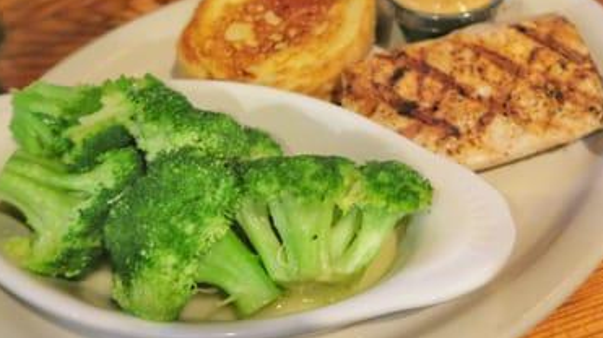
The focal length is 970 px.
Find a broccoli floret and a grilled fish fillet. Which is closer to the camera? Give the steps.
Broccoli floret: at (168, 124), depth ≈ 39.8 cm
Grilled fish fillet: at (485, 90), depth ≈ 45.4 cm
Comparison: 39.8 < 45.4
Closer: broccoli floret
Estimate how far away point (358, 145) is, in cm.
41.9
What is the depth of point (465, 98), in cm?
45.1
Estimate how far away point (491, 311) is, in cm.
37.7
